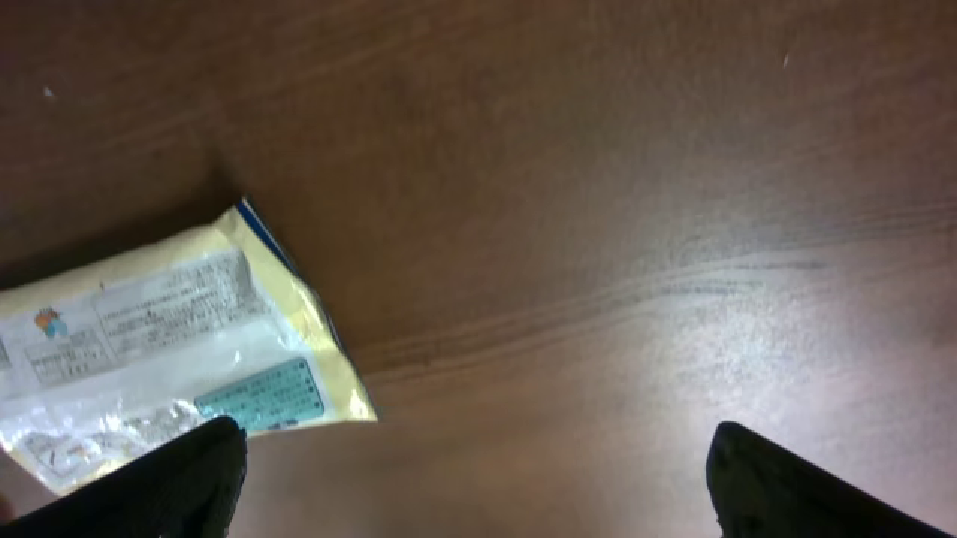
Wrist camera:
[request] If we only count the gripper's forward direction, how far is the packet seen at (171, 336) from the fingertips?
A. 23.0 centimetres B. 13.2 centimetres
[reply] B
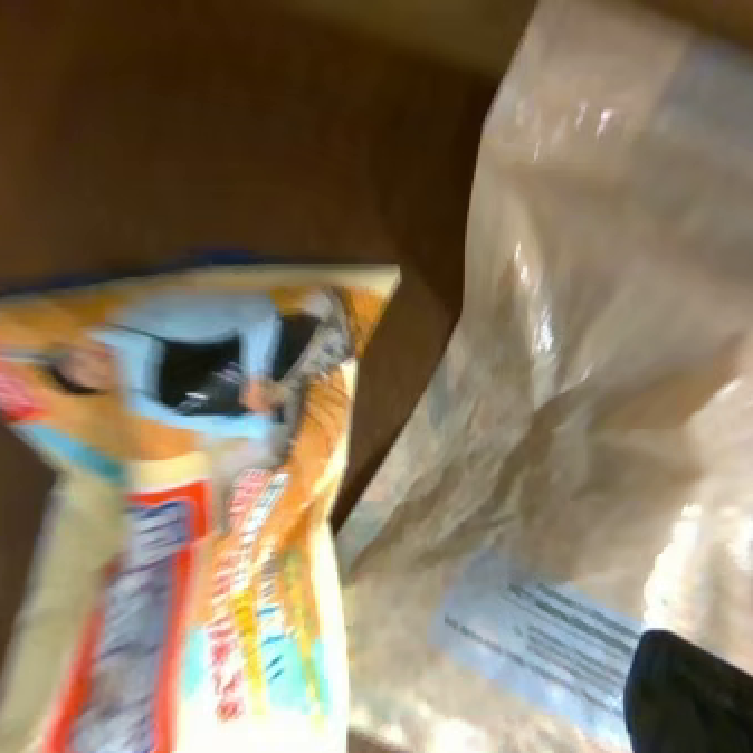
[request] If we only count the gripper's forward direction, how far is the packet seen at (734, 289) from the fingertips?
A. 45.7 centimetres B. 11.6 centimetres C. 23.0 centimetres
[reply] B
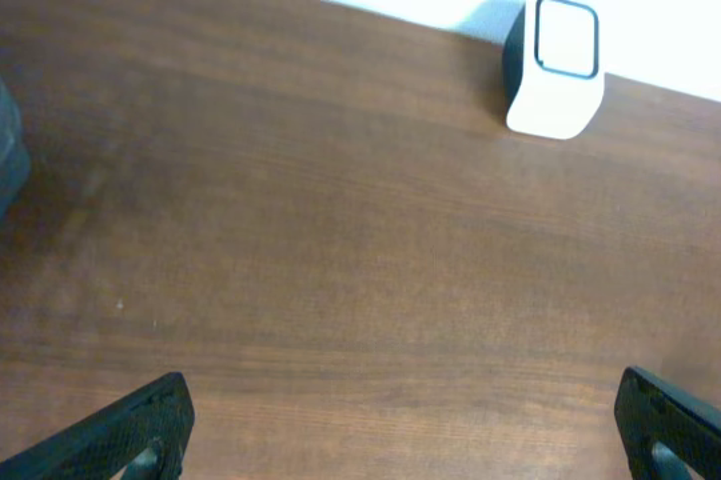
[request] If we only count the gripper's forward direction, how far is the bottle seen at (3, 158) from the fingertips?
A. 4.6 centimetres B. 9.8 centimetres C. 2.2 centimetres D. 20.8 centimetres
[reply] D
